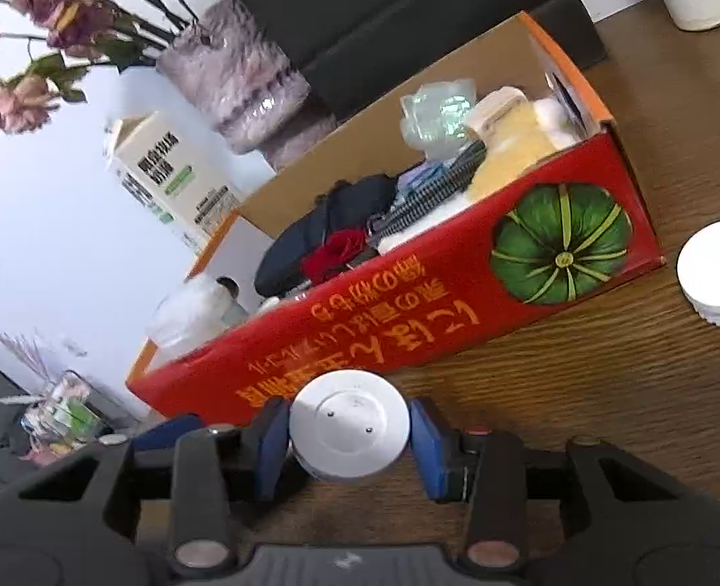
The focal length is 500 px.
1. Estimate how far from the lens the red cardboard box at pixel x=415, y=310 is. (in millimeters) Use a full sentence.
Relative to the camera, the red cardboard box at pixel x=415, y=310 sits at a depth of 207 millimeters.
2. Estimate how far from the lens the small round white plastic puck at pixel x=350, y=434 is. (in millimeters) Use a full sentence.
Relative to the camera, the small round white plastic puck at pixel x=350, y=434 sits at a depth of 125 millimeters.
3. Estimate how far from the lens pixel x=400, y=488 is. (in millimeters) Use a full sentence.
Relative to the camera, pixel x=400, y=488 sits at a depth of 195 millimeters.
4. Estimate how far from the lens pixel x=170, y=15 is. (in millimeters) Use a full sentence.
Relative to the camera, pixel x=170, y=15 sits at a depth of 403 millimeters.
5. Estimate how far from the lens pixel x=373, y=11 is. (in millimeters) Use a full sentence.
Relative to the camera, pixel x=373, y=11 sits at a depth of 372 millimeters.
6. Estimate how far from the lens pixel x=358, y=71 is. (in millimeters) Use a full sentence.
Relative to the camera, pixel x=358, y=71 sits at a depth of 414 millimeters.
